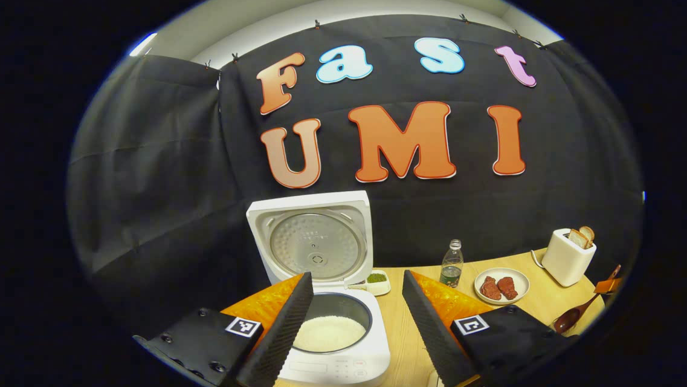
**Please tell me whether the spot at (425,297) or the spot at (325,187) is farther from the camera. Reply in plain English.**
I'd go with the spot at (325,187).

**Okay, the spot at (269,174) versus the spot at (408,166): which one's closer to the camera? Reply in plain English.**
The spot at (408,166) is closer.

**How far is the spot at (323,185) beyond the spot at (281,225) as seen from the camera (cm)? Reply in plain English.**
Something like 40.5 centimetres.

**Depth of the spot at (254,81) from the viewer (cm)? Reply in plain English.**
It's roughly 76.3 centimetres from the lens.

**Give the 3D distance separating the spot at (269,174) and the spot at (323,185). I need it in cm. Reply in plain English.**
roughly 32.2 centimetres

